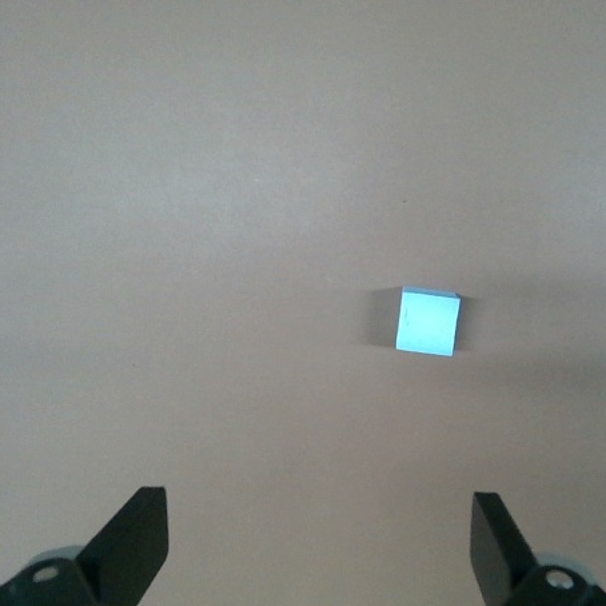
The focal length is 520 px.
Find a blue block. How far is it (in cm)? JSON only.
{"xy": [430, 313], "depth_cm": 53.0}
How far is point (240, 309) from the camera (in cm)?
60.8
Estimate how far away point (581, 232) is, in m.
0.566
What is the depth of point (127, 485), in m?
0.656
